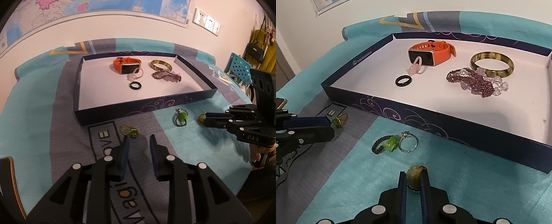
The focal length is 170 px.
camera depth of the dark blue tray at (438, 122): 14.0 cm.
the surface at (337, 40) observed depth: 66.0 cm.
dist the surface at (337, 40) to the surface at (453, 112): 68.9 cm.
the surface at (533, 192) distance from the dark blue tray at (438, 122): 9.6 cm.
